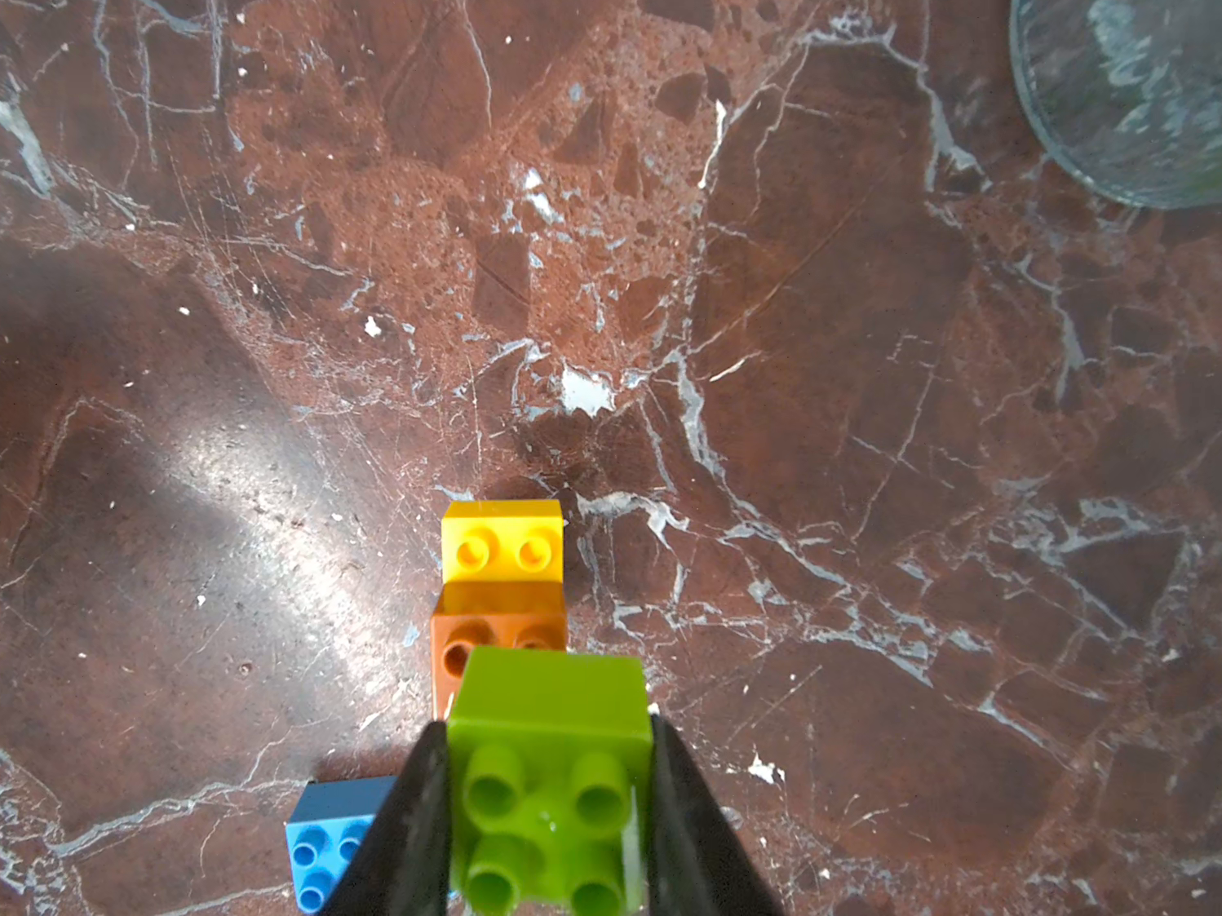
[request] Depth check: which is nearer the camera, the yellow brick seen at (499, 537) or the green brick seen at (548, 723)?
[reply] the green brick
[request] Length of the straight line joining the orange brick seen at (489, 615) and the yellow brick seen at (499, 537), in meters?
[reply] 0.021 meters
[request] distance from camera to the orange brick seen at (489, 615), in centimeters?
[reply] 13.0 centimeters
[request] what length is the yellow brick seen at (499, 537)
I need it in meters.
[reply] 0.032 meters
